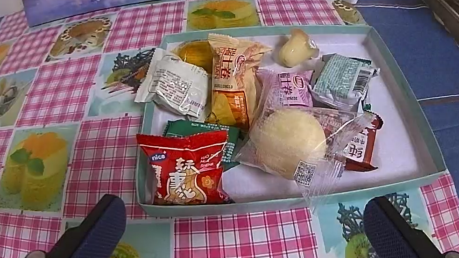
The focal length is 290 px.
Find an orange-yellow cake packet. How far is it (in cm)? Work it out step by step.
Position in the image: (236, 56)
Opposite edges: (219, 123), (240, 39)
Size in the image = √((240 − 219)² + (123 − 39)²) = 87 px
Physical size ≈ 8.8 cm
Distance = focal length × physical size / size in the image = 290 × 8.8 / 87 = 29.3 cm
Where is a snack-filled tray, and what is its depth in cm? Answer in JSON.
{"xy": [406, 151], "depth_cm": 27.6}
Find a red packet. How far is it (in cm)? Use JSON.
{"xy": [186, 166], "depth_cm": 20.8}
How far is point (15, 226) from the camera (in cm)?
22.7
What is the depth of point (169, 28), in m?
0.424
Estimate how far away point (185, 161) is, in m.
0.212
